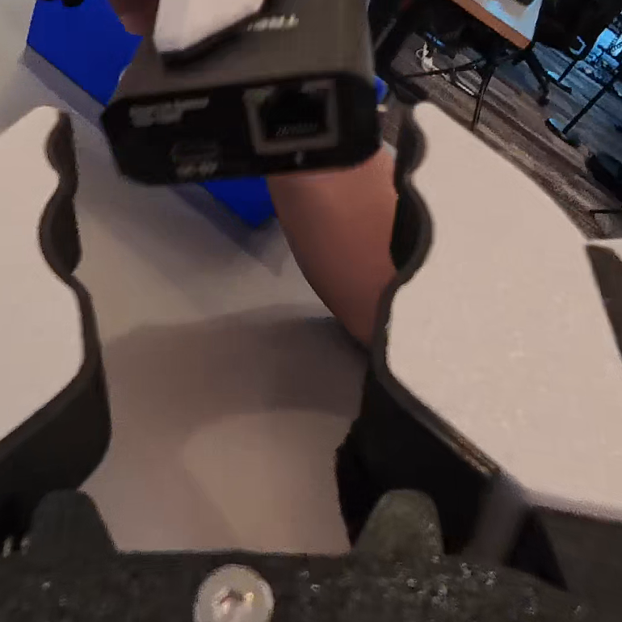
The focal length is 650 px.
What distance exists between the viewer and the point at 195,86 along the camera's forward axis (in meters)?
0.11

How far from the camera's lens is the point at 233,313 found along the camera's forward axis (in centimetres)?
46.5

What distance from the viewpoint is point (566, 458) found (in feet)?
0.23

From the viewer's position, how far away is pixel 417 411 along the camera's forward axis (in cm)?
7.4

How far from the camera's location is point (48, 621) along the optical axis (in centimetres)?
5.4

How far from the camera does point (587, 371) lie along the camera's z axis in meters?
0.08

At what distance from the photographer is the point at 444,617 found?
0.06m

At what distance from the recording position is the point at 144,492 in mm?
353
